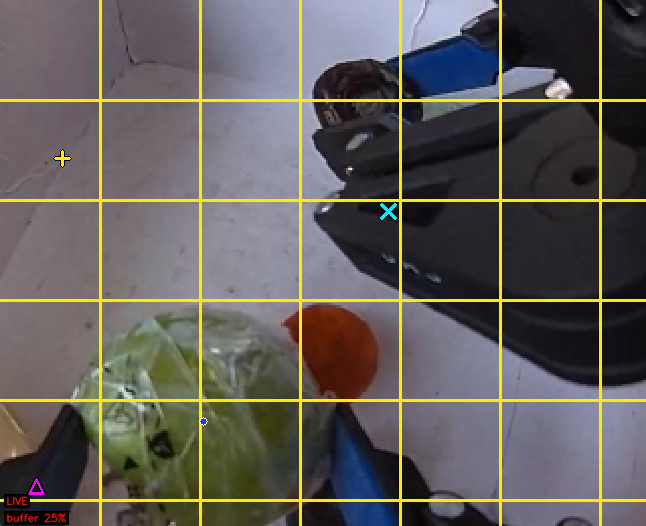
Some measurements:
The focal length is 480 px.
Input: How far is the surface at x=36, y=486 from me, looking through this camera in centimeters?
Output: Around 6.7 centimetres.
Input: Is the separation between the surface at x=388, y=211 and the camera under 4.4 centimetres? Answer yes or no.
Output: no
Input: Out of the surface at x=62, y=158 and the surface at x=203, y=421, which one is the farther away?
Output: The surface at x=62, y=158 is farther.
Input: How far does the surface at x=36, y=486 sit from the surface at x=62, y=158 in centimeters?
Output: Looks like 18.5 centimetres.
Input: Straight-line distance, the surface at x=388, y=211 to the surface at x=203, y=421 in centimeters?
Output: The distance is about 5.3 centimetres.
